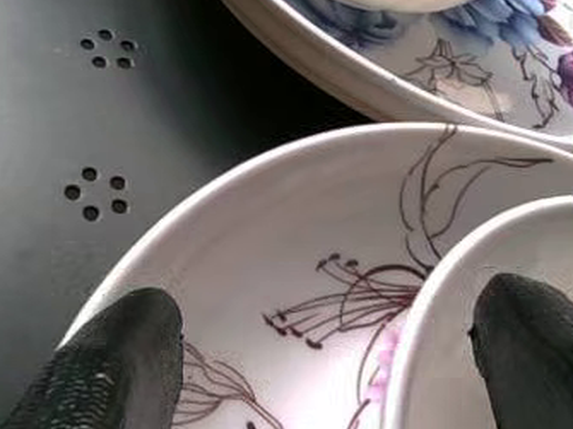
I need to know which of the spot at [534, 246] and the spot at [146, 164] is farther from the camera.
The spot at [146, 164]

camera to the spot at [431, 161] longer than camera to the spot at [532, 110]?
No

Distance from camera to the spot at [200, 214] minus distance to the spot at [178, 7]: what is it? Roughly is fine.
Approximately -9 centimeters

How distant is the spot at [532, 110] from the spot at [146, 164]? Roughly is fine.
Approximately 14 centimeters

